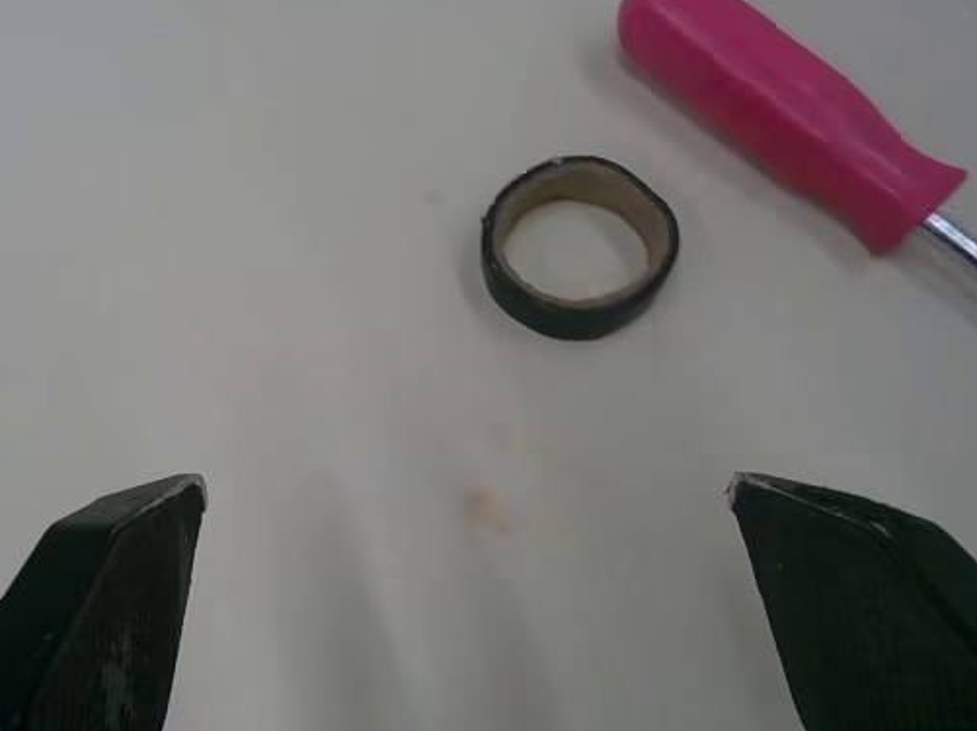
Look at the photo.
<question>What does the black tape roll @ (x=589, y=180) measure across? Reply in plain English.</question>
<answer>The estimated width of the black tape roll @ (x=589, y=180) is 4 centimeters.</answer>
<question>What depth would a depth sensor at the camera report for the screwdriver @ (x=695, y=34)? Reply in plain English.</question>
<answer>The screwdriver @ (x=695, y=34) is at a depth of 17 centimeters.</answer>
<question>the depth at the black tape roll @ (x=589, y=180)? Reply in plain English.</question>
<answer>Seen from the camera, the black tape roll @ (x=589, y=180) lies at a depth of 18 centimeters.</answer>
